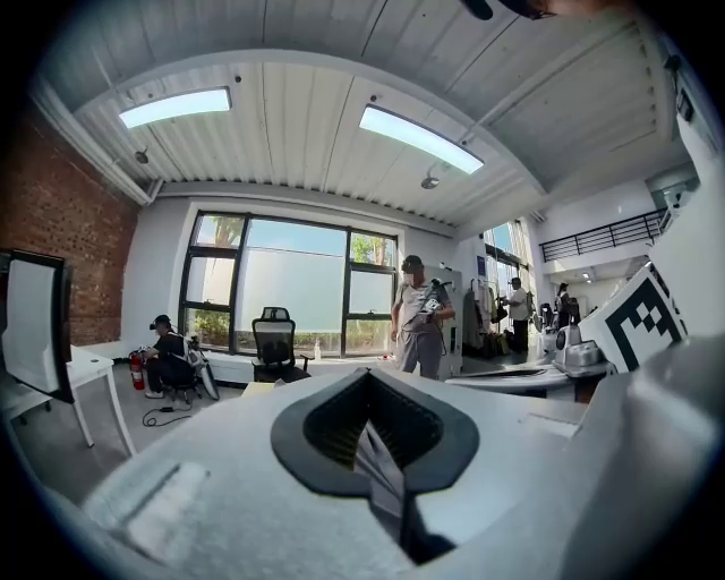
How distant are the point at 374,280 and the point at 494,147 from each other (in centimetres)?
239.6

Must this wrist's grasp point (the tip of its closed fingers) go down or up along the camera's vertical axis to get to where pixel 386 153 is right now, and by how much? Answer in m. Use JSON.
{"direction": "up", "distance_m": 1.517}

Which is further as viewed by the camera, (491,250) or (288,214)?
(491,250)

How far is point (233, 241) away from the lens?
7.274ft

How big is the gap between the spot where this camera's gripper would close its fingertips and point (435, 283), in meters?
1.62

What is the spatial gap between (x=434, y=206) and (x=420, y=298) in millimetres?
1847

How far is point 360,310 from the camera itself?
2750 millimetres

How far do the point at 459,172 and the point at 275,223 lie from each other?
2.74m

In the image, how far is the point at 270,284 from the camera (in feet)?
7.74

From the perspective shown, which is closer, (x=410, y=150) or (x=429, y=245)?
(x=410, y=150)

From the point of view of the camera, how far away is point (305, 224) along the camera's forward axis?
8.601 feet

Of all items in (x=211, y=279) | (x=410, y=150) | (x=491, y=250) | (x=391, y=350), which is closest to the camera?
(x=410, y=150)

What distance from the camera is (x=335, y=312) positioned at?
2.63m

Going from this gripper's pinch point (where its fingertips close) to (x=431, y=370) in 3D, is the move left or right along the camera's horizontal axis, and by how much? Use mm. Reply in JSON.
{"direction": "right", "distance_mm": 591}

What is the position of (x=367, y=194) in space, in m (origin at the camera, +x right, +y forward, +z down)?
(0.043, 2.392, -1.374)

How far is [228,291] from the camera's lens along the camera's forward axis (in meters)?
2.12

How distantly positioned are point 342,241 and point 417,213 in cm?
140.9

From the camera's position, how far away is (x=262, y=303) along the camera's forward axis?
2290 millimetres

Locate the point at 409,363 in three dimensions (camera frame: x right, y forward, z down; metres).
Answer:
(0.412, 1.463, 0.718)

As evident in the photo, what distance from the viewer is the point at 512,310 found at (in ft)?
9.47

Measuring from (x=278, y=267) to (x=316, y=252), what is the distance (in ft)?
2.13

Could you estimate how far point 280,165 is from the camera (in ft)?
5.75

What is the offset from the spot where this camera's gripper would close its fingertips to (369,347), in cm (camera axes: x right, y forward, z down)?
(7.7, 263.2, 98.1)

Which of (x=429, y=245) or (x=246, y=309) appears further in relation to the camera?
(x=429, y=245)

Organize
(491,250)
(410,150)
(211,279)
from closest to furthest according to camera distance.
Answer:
(410,150), (211,279), (491,250)

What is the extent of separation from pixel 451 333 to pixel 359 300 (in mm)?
1528

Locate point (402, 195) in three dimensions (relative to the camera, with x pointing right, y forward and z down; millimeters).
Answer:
(570, 2361, -1354)
